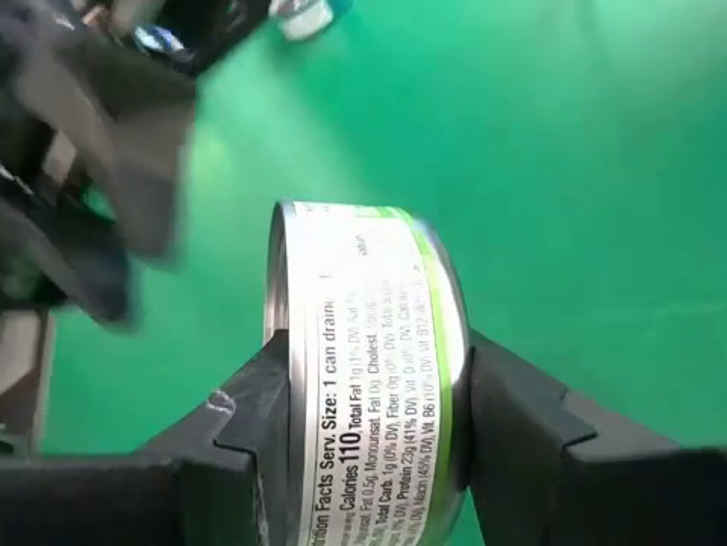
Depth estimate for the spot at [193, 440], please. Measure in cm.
About 6 cm.
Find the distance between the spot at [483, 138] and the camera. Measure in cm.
The spot at [483, 138] sits about 29 cm away.
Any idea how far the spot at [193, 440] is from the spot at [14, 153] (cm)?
18 cm
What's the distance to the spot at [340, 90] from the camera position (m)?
It's roughly 0.41 m from the lens.
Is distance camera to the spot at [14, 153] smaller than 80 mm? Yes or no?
No
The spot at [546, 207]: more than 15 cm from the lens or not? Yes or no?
Yes
